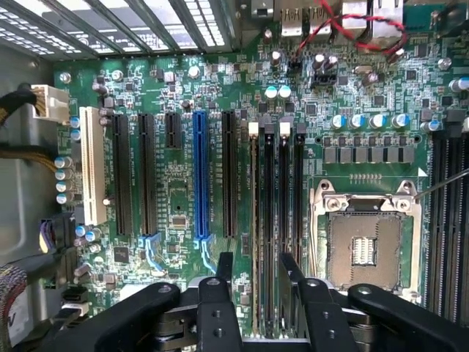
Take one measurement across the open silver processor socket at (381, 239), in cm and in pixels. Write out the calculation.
Physical size ≈ 7.7 cm
Opposite edges: (311, 238), (421, 240)
Apparent size = √((421 - 311)² + (240 - 238)²) = 110 px
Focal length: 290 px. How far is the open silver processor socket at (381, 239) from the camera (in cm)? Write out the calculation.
Distance = focal length × physical size / apparent size = 290 × 7.7 / 110 = 20.3 cm
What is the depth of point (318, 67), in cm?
19.7
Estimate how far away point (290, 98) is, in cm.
20.4
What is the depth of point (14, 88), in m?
0.196
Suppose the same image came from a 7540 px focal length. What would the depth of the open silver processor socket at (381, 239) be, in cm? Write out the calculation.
Distance = focal length × physical size / apparent size = 7540 × 7.7 / 110 = 527.8 cm
